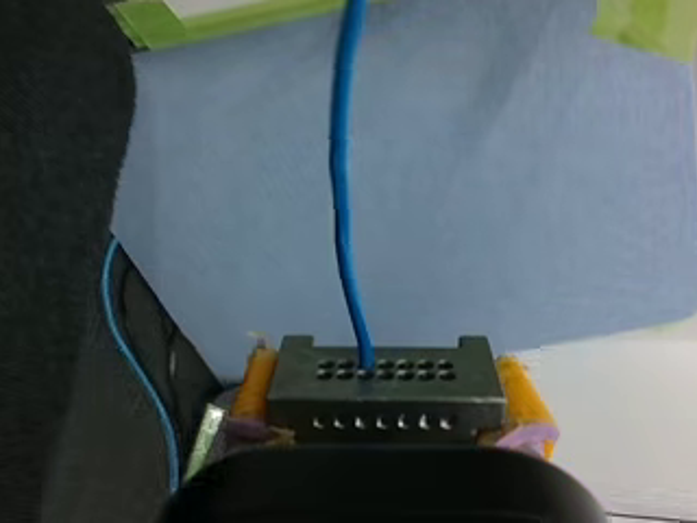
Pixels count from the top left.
Could you work out the distance between the point at 46,386 and the blue cloth @ 521,197?
A) 0.986 m
B) 0.491 m
Answer:
B
How much more depth does the point at 99,388 have than the point at 62,123?
A) 0.254 m
B) 0.119 m
Answer:
A
Say the depth of the blue cloth @ 521,197.
A) 1.438 m
B) 0.709 m
Answer:
B
